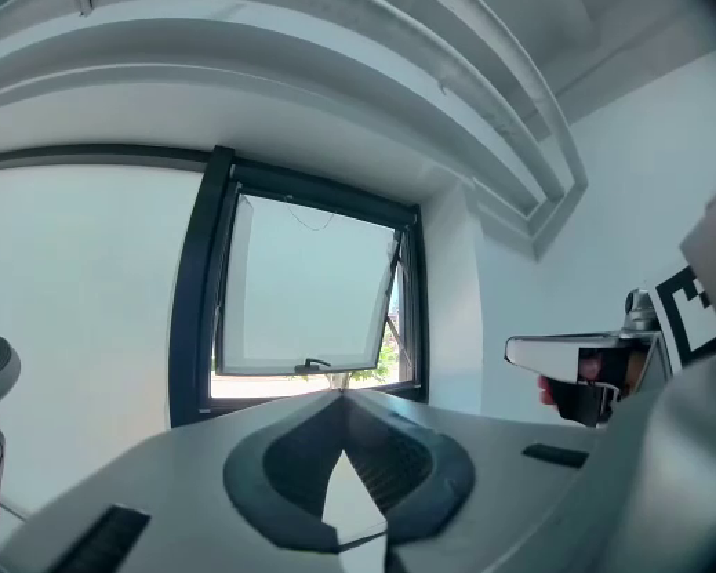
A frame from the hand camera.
How much farther away does pixel x=393, y=343 sit than the sash at pixel x=309, y=286 in m?

0.215

I need to know if pixel x=312, y=164 is closer than 0.54 m to the camera.

No

Along the viewing direction, how far away is pixel x=164, y=235 in m?

0.564

I want to know how far pixel x=206, y=394 is from the camera. Answer in m.

0.489

Tell me the distance from the camera to pixel x=335, y=318. Answer in m.

1.012

Which would the camera see as farther away: pixel x=195, y=235 or pixel x=247, y=278?

pixel x=247, y=278

Pixel x=335, y=318 and the sash at pixel x=309, y=286: distance in m?

0.210

